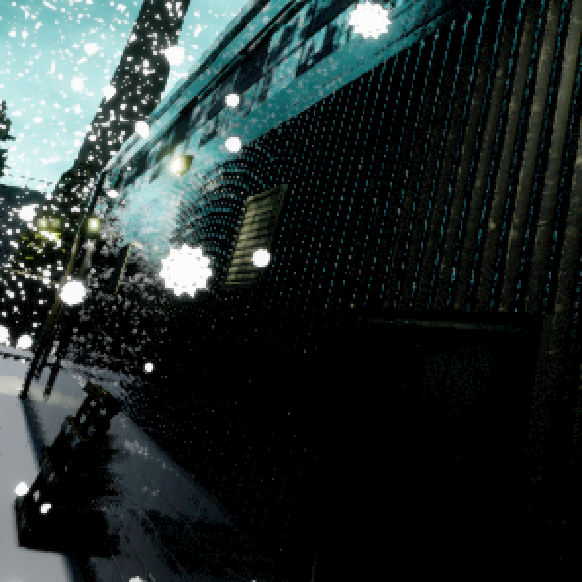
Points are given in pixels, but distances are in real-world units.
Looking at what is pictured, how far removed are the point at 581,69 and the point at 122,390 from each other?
7.82m

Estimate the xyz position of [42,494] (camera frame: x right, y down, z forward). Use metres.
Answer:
(-3.40, 2.67, 9.40)

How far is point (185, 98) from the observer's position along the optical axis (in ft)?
40.5

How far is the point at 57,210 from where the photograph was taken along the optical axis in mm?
54991

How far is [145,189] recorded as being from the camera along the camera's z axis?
13100 millimetres

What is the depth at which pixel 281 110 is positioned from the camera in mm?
6581

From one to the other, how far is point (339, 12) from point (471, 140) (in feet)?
11.8

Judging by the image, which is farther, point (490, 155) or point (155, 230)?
point (155, 230)

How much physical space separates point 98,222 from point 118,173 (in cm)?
158

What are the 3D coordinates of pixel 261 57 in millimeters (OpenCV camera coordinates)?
(-416, -3389, 8573)

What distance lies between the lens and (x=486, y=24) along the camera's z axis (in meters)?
3.52

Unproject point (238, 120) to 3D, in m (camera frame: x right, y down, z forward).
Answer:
(-0.74, -2.49, 8.68)

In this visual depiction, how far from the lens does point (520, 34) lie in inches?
127

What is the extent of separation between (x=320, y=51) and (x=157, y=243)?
4849 millimetres

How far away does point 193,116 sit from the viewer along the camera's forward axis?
38.7 feet

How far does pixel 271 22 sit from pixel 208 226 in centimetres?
299

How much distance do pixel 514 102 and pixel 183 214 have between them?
22.1ft

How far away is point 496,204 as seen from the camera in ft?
10.1

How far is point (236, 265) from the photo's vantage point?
634cm
